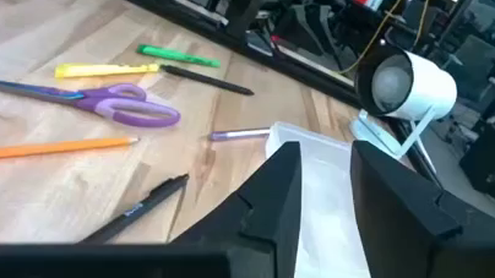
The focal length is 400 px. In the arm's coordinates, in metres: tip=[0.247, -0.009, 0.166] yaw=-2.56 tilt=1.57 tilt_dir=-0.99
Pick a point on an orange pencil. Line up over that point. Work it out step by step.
Orange pencil: at (69, 146)
Going straight down, the gripper lands: below the image
Offset right in the image: about -0.137 m
Offset up in the image: about 0.193 m
Image right, in the arm's axes = (cos(yaw), sin(yaw)) = (cos(-2.56), sin(-2.56)) = (-0.836, -0.549)
Image up, in the arm's axes = (-sin(yaw), cos(yaw)) = (0.549, -0.836)
Move = offset right * image right + offset up * image up = -0.137 * (-0.836, -0.549) + 0.193 * (0.549, -0.836) = (0.220, -0.086) m
Target = tip + move = (0.247, -0.009) + (0.220, -0.086) = (0.467, -0.095) m
Distance to move = sqrt(0.220^2 + (-0.086)^2) = 0.236 m
Already lined up (within 0.02 m)? 0.236 >= 0.02, so no
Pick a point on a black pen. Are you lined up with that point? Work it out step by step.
Black pen: at (164, 190)
Going straight down, the gripper lands: below the image
Offset right in the image: about -0.052 m
Offset up in the image: about 0.185 m
Image right, in the arm's axes = (cos(yaw), sin(yaw)) = (cos(-2.56), sin(-2.56)) = (-0.836, -0.549)
Image up, in the arm's axes = (-sin(yaw), cos(yaw)) = (0.549, -0.836)
Move = offset right * image right + offset up * image up = -0.052 * (-0.836, -0.549) + 0.185 * (0.549, -0.836) = (0.145, -0.126) m
Target = tip + move = (0.247, -0.009) + (0.145, -0.126) = (0.392, -0.135) m
Distance to move = sqrt(0.145^2 + (-0.126)^2) = 0.192 m
Lined up (within 0.02 m)? 0.192 >= 0.02, so no
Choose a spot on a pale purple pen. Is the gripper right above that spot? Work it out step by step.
Pale purple pen: at (221, 135)
Going straight down, the gripper lands: below the image
Offset right in the image: about -0.026 m
Offset up in the image: about 0.316 m
Image right, in the arm's axes = (cos(yaw), sin(yaw)) = (cos(-2.56), sin(-2.56)) = (-0.836, -0.549)
Image up, in the arm's axes = (-sin(yaw), cos(yaw)) = (0.549, -0.836)
Move = offset right * image right + offset up * image up = -0.026 * (-0.836, -0.549) + 0.316 * (0.549, -0.836) = (0.195, -0.250) m
Target = tip + move = (0.247, -0.009) + (0.195, -0.250) = (0.442, -0.259) m
Distance to move = sqrt(0.195^2 + (-0.250)^2) = 0.317 m
Lined up (within 0.02 m)? 0.317 >= 0.02, so no
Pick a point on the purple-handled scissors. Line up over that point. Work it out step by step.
Purple-handled scissors: at (118, 101)
Going straight down, the gripper lands: below the image
Offset right in the image: about -0.135 m
Offset up in the image: about 0.278 m
Image right, in the arm's axes = (cos(yaw), sin(yaw)) = (cos(-2.56), sin(-2.56)) = (-0.836, -0.549)
Image up, in the arm's axes = (-sin(yaw), cos(yaw)) = (0.549, -0.836)
Move = offset right * image right + offset up * image up = -0.135 * (-0.836, -0.549) + 0.278 * (0.549, -0.836) = (0.265, -0.158) m
Target = tip + move = (0.247, -0.009) + (0.265, -0.158) = (0.512, -0.167) m
Distance to move = sqrt(0.265^2 + (-0.158)^2) = 0.309 m
Already lined up (within 0.02 m)? 0.309 >= 0.02, so no
